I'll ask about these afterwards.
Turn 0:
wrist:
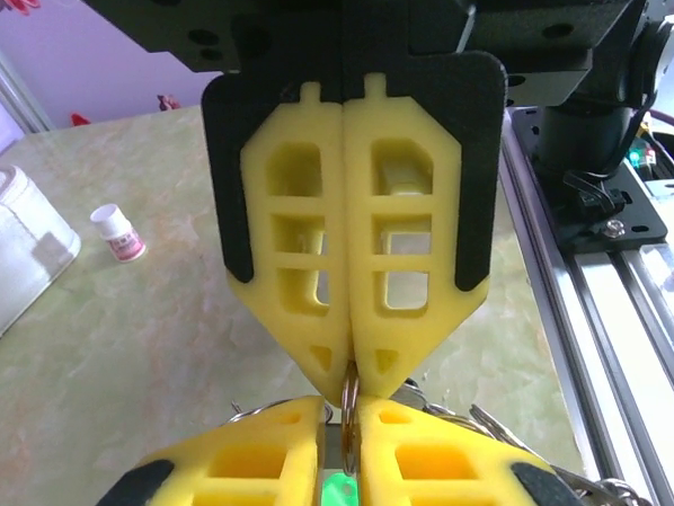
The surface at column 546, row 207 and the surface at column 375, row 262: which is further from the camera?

The surface at column 546, row 207.

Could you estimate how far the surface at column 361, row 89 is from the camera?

7.4 cm.

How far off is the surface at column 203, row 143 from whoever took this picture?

56.2 cm.

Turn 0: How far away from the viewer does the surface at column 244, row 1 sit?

7.9 cm.

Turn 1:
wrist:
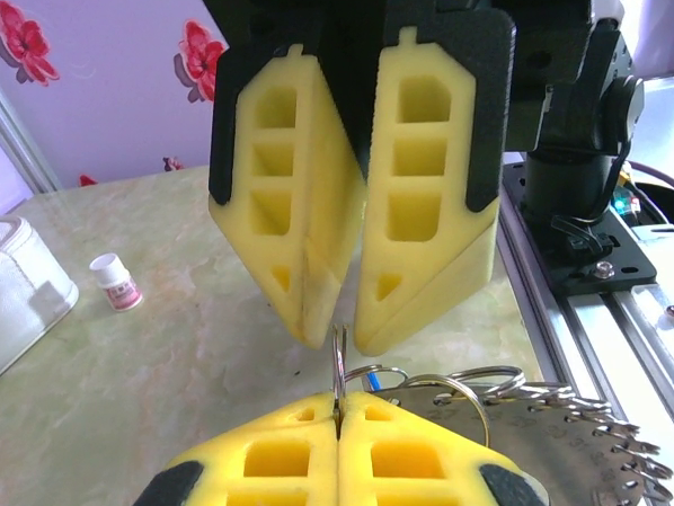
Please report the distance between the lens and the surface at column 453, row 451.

6.8 cm.

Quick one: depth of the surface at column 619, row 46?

28.2 cm.

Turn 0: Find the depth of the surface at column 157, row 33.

9.1 cm.

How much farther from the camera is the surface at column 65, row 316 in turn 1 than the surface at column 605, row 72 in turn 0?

15.4 cm.

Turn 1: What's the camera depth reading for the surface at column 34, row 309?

40.0 cm.

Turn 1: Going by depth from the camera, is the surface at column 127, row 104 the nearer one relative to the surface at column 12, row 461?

No.

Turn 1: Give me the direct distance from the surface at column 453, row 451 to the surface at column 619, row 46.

31.4 cm.

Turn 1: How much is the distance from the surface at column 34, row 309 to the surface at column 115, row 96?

42.6 cm.

